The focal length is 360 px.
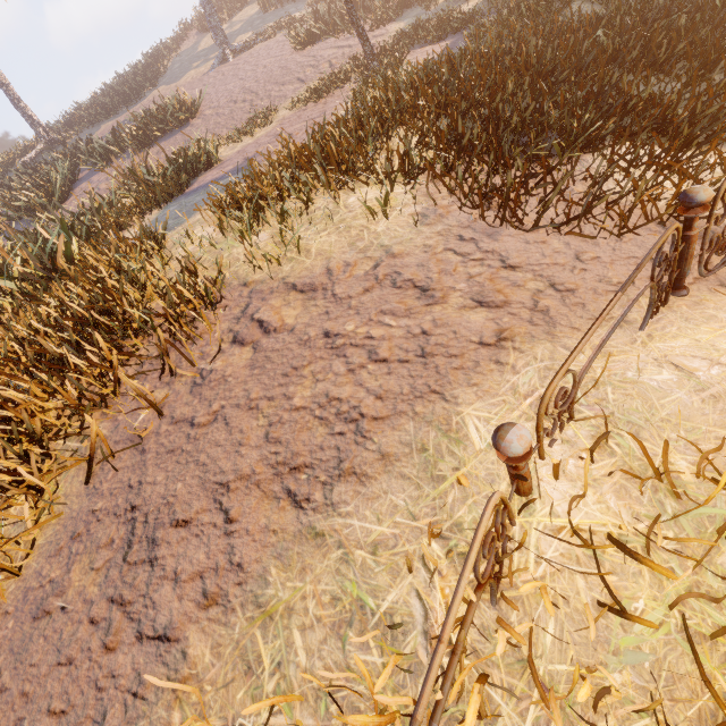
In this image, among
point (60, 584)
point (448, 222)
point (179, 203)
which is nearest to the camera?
point (60, 584)

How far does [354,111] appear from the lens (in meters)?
5.43

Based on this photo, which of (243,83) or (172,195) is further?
(243,83)

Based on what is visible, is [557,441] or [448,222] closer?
[557,441]

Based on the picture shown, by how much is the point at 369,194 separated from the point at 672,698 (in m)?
4.39

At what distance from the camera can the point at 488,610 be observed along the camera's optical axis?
5.28ft

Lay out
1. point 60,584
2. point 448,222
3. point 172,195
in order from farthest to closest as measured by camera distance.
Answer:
point 172,195, point 448,222, point 60,584

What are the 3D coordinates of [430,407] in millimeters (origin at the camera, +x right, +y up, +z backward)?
(405, -269, -2176)

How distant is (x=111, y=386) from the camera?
128 inches

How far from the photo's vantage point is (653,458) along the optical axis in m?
1.79

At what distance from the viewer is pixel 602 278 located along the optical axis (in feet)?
9.29

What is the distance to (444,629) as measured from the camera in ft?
3.83

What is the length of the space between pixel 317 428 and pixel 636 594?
5.58 feet

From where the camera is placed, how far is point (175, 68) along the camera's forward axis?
26.5m

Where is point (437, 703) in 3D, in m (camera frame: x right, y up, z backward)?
(0.24, -1.12, -1.20)

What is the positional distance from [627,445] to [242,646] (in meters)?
2.13

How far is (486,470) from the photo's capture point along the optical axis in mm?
1915

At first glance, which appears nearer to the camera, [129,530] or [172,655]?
[172,655]

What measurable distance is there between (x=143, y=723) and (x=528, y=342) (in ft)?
9.24

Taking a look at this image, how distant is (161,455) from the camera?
2.48m

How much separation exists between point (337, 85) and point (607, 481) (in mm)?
12890

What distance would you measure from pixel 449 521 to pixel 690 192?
237 cm

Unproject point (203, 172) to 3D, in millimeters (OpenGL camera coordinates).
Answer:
(-4511, 5378, -10273)
